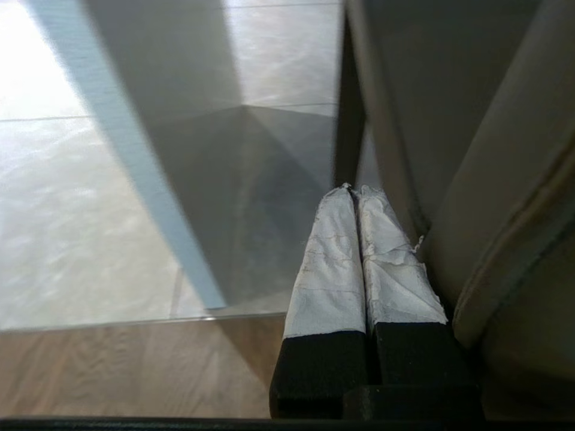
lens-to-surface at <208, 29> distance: 72.9 cm.
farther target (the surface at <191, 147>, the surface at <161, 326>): The surface at <161, 326>.
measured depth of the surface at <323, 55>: 125.8 cm.
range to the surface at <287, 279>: 77.7 cm.
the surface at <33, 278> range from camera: 82.1 cm.
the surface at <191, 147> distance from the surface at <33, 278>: 50.0 cm.
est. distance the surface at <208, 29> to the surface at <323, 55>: 61.6 cm.
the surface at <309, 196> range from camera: 90.4 cm.
